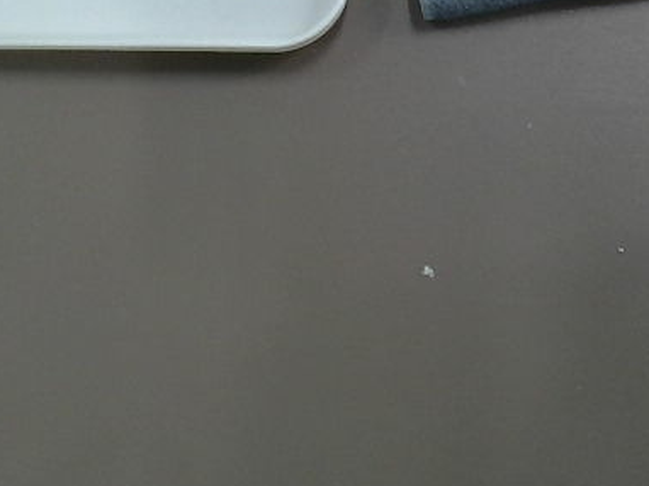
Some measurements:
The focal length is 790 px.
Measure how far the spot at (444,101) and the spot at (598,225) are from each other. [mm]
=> From the spot at (444,101) to the spot at (598,225) it is 89 mm.
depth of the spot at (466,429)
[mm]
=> The camera is separated from the spot at (466,429) by 334 mm.
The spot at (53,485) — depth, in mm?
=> The spot at (53,485) has a depth from the camera of 372 mm.
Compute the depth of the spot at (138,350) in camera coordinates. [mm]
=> The spot at (138,350) has a depth from the camera of 371 mm.
